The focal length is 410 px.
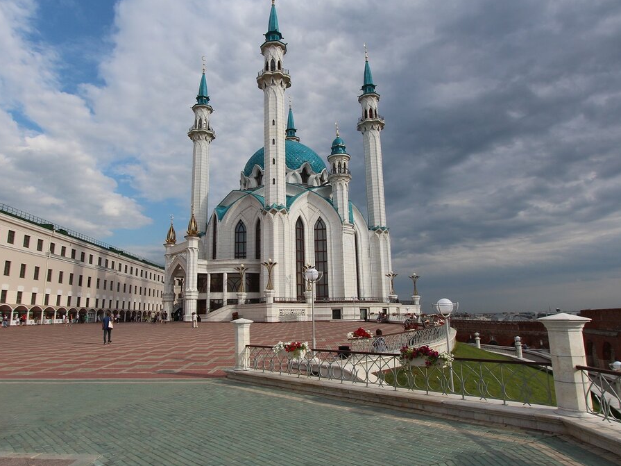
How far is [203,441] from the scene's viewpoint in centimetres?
508

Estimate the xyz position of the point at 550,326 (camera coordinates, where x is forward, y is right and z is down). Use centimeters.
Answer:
(605, 335, 130)

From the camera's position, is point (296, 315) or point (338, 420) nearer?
point (338, 420)

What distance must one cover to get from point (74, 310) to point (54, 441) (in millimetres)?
42460

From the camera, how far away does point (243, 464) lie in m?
4.35

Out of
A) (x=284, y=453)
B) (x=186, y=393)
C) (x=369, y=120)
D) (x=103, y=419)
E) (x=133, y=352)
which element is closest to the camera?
(x=284, y=453)

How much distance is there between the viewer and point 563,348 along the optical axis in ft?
19.1

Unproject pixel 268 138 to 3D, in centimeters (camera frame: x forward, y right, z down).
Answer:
(3993, -415, -924)

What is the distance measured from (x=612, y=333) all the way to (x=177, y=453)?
116 feet

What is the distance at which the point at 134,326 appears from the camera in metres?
32.5

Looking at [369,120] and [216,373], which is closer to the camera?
[216,373]

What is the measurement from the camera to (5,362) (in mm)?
11963

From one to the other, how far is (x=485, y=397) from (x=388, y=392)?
1.52 m

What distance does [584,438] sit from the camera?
5.15m

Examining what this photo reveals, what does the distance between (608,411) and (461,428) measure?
172 cm

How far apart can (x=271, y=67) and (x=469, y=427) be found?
41416 millimetres

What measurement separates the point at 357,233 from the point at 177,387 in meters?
39.3

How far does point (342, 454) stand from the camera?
4.68 meters

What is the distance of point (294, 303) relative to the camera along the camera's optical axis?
3681 cm

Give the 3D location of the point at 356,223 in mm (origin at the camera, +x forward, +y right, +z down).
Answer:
(47379, 5192, -1116)

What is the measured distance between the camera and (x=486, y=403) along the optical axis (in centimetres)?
636

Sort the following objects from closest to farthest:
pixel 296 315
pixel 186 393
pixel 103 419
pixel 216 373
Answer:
pixel 103 419 < pixel 186 393 < pixel 216 373 < pixel 296 315

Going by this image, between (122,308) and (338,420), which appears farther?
(122,308)
